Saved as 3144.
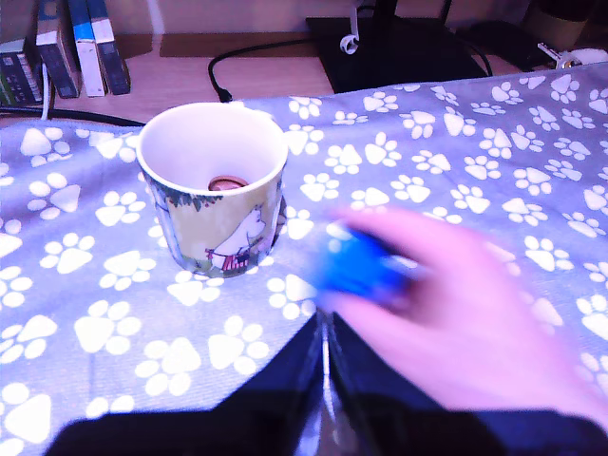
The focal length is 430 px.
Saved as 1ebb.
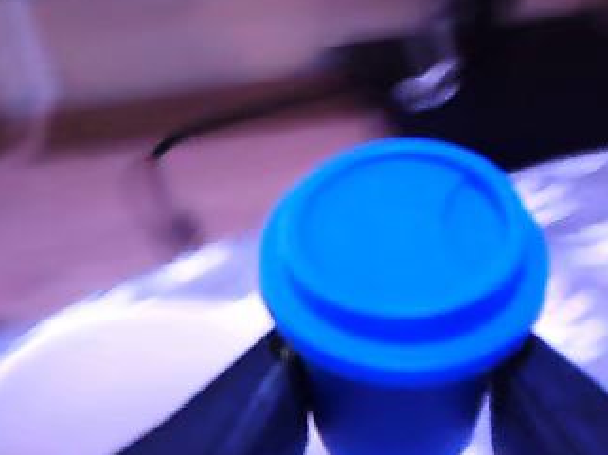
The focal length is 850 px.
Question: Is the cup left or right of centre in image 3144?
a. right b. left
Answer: b.

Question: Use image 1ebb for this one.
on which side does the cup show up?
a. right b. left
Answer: a.

